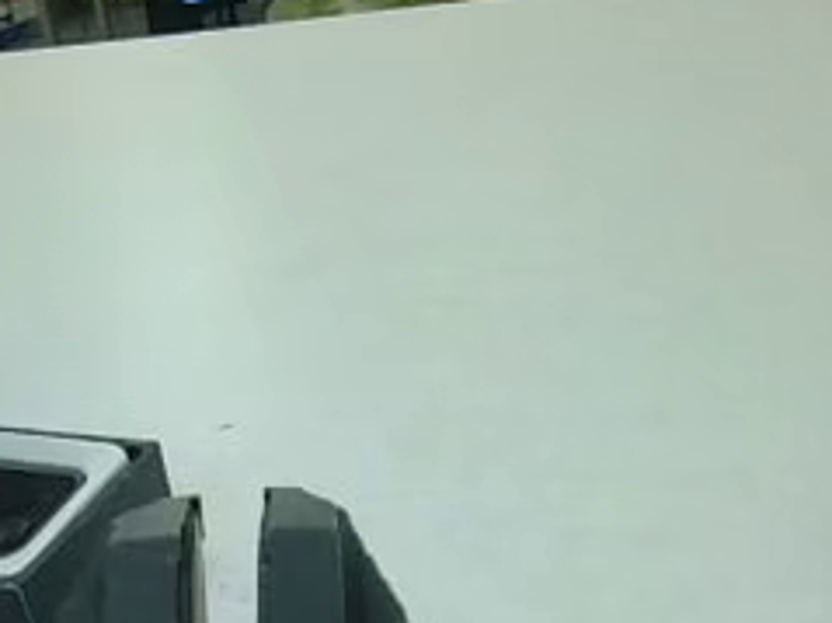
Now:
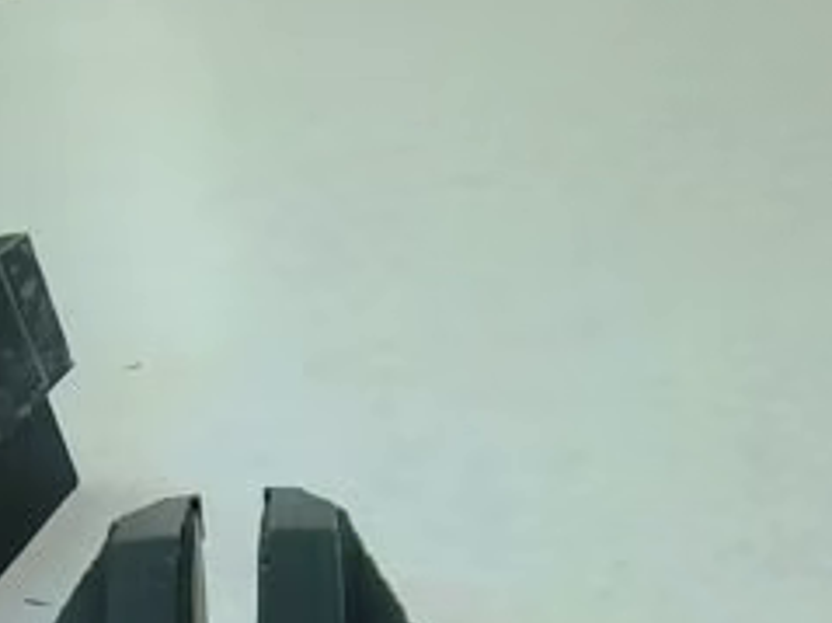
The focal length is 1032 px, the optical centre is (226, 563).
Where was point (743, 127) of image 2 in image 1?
[772, 228]
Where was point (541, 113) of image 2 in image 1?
[579, 202]
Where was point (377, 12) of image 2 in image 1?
[420, 95]
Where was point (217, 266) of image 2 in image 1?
[271, 328]
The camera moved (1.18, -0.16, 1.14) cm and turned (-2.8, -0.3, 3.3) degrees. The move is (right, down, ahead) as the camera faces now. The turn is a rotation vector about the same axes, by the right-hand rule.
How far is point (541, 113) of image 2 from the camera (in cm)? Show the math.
Same point in image 1: (579, 202)
Lens distortion: small
With the camera's turn undone = (579, 202) rotated by (2.8, 0.3, -3.3) degrees = (569, 123)
Shift in x = 569 − 541 = 28 px
Pixels from centre = 569 − 226 = 343 px
Depth = (focal length × move right − pixels from centre × move ahead) / shift = (1032 × 1.18 − 343 × 1.14) / 28 = (1217.76 − 391.02) / 28 = 826.74 / 28 = 29.5 cm
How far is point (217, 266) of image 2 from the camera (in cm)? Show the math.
Same point in image 1: (271, 328)
Lens distortion: small
With the camera's turn undone = (271, 328) rotated by (2.8, 0.3, -3.3) degrees = (262, 272)
Shift in x = 262 − 217 = 45 px
Pixels from centre = 262 − 226 = 36 px
Depth = (focal length × move right − pixels from centre × move ahead) / shift = (1032 × 1.18 − 36 × 1.14) / 45 = (1217.76 − 41.04) / 45 = 1176.72 / 45 = 26.1 cm
